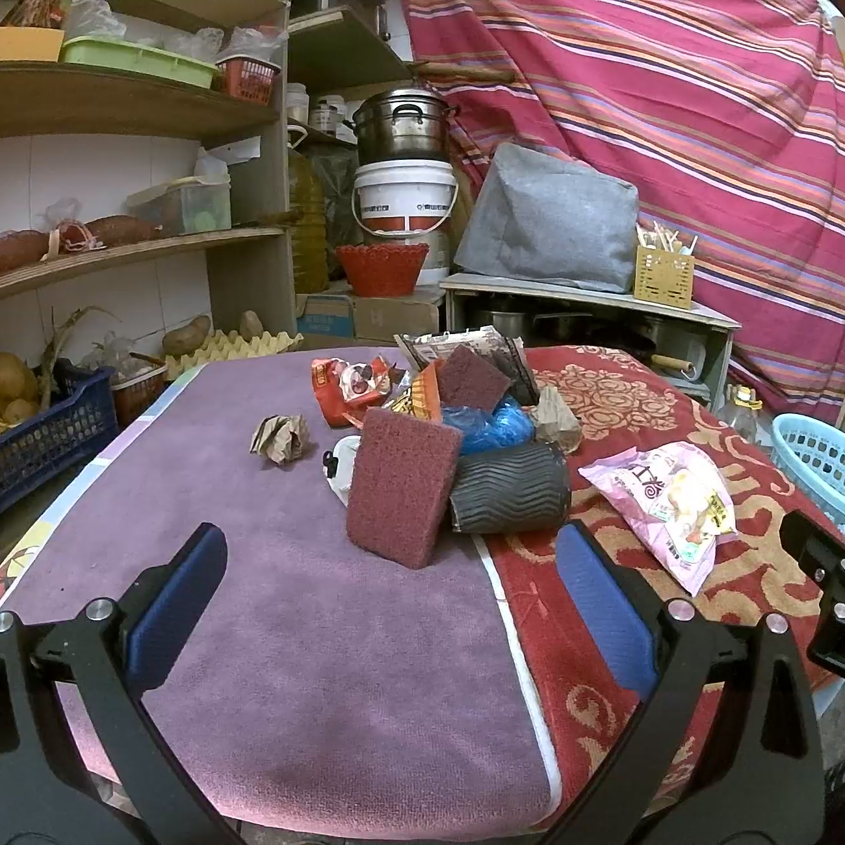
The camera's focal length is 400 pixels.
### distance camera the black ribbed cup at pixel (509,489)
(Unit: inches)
about 8.6 in

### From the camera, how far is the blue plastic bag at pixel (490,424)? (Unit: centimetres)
about 29.1 cm

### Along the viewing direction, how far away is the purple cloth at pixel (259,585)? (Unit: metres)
about 0.210 m

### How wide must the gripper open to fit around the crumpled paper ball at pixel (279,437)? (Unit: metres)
about 0.043 m

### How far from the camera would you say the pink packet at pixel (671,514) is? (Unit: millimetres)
about 195 mm

